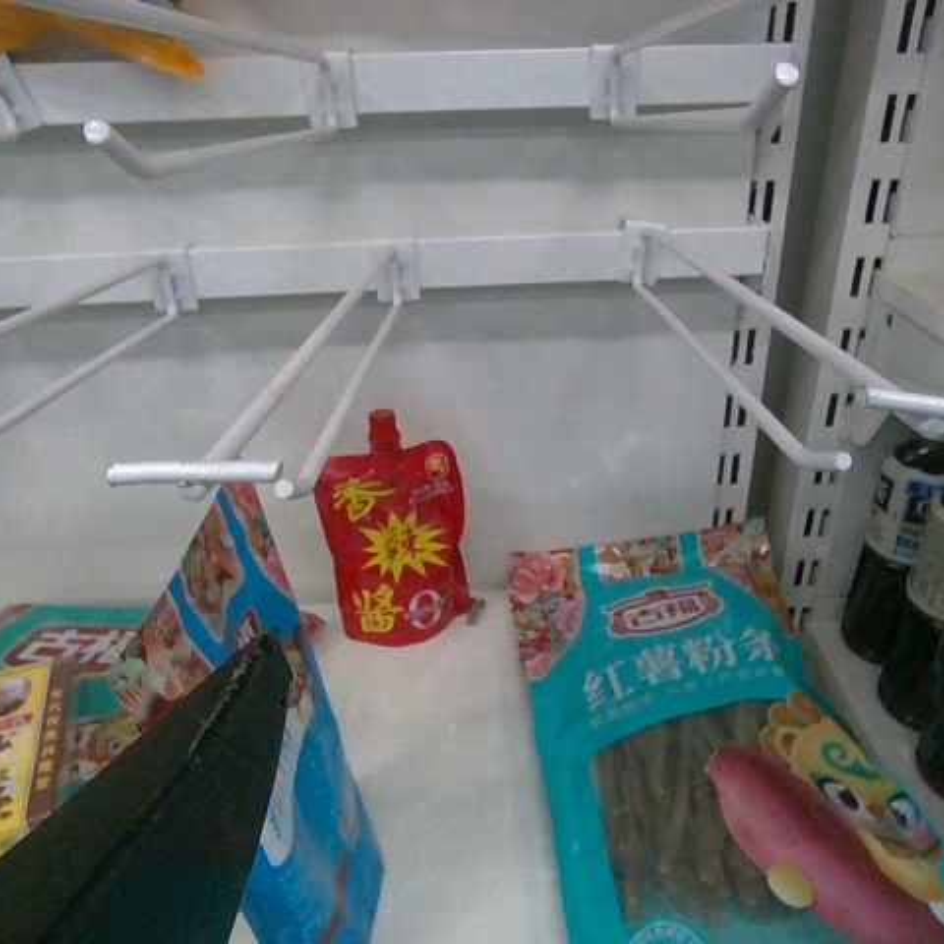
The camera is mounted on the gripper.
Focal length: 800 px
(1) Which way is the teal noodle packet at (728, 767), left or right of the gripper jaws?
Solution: right
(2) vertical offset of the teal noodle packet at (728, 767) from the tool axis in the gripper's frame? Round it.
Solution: 10 inches down
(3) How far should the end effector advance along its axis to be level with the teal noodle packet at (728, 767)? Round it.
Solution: 8 inches
